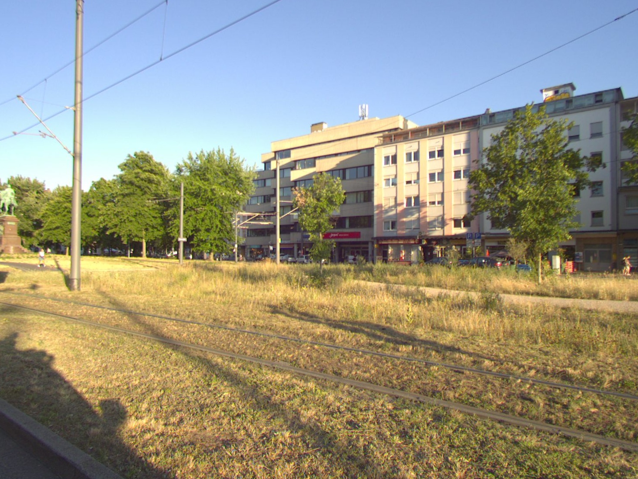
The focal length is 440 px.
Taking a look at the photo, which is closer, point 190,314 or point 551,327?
point 551,327

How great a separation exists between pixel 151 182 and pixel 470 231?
44723 mm

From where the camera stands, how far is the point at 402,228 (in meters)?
59.2

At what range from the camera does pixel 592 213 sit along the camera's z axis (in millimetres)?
46500

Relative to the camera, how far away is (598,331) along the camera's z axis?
8319 millimetres

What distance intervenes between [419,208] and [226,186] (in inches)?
1056

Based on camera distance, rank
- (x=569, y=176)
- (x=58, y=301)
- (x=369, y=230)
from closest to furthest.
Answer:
(x=58, y=301), (x=569, y=176), (x=369, y=230)

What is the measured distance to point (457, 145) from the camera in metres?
55.1

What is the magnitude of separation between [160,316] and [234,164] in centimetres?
5255

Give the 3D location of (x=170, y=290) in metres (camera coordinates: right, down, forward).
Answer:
(-6.24, 2.08, 17.87)

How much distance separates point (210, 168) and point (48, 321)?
5174cm

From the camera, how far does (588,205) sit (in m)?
46.8

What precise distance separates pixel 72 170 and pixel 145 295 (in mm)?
5821

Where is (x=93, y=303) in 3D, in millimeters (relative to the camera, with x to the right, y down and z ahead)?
(-7007, 1946, 13079)

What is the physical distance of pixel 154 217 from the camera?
6382cm

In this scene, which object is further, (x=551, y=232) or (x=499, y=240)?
(x=499, y=240)

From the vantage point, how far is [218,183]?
5945 cm

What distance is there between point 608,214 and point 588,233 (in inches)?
108

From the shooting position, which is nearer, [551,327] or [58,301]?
[551,327]

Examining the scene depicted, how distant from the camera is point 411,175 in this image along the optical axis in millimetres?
58784

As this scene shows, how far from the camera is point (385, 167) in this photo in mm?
61270

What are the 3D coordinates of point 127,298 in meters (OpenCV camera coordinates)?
(-6.45, 1.94, 14.28)

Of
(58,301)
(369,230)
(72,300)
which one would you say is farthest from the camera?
(369,230)
